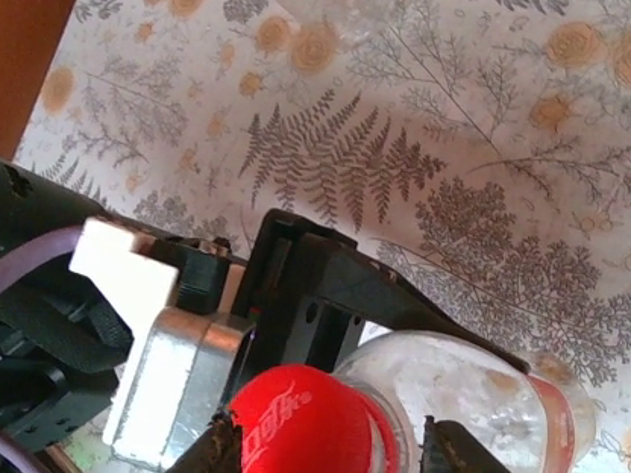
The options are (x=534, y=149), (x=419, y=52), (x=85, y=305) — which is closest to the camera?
(x=85, y=305)

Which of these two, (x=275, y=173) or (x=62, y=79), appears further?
(x=62, y=79)

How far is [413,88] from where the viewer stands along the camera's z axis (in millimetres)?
377

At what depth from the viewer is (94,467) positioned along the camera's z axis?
1.565ft

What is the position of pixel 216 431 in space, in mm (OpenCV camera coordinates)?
(-15, 29, 86)

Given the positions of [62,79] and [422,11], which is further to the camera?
[62,79]

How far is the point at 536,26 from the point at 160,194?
0.992 ft

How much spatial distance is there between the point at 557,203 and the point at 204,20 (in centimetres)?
31.8

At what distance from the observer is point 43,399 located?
25.0 centimetres

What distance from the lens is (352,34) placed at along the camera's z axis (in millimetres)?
408

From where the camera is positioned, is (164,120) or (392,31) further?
(164,120)

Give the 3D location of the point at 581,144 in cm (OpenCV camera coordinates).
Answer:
(14.4, -5.0, 32.0)

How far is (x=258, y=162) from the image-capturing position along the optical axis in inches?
17.08

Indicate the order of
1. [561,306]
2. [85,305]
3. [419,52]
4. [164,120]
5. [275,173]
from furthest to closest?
[164,120] → [275,173] → [419,52] → [561,306] → [85,305]

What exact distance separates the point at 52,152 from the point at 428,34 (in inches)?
14.89

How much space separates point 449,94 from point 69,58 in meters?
0.394

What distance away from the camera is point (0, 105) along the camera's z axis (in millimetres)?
634

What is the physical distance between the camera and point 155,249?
16.6 cm

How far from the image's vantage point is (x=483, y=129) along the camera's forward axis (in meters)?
0.349

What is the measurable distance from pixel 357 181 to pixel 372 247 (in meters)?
0.046

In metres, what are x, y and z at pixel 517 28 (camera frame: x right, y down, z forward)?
(0.119, -0.122, 0.348)

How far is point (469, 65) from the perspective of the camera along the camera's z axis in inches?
14.17

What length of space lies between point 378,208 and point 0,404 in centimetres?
23.5
